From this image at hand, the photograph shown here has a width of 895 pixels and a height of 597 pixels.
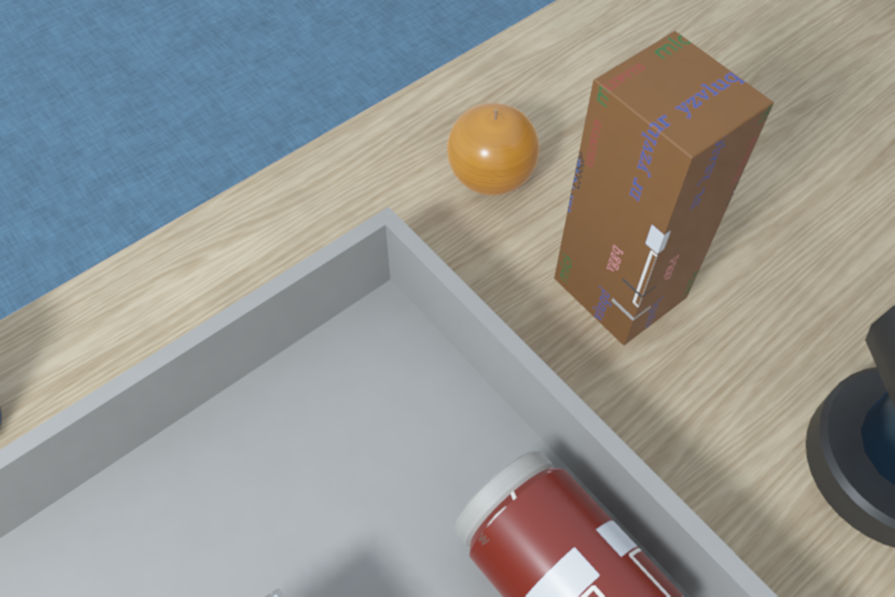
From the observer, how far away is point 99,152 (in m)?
1.82

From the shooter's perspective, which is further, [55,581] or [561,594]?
[55,581]

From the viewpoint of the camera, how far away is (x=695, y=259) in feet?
2.05

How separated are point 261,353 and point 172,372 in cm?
7.5

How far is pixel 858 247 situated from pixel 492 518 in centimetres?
41.1

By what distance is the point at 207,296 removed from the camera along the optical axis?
2.243ft

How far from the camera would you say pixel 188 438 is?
2.018 feet

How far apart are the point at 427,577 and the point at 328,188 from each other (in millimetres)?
342

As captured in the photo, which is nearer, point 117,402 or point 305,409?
point 117,402

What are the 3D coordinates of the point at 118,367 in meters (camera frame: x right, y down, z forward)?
(-0.248, 0.052, 0.649)

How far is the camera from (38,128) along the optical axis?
185.7 cm

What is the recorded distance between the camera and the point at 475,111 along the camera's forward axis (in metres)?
0.70

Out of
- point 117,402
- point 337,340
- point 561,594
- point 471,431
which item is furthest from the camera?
point 337,340

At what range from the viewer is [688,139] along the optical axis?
19.19 inches

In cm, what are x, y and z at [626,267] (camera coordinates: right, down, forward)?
(12.4, -2.2, 59.6)

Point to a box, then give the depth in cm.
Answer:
(654, 181), 51.9 cm

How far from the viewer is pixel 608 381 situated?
645mm

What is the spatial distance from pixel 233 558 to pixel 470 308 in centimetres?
22.9
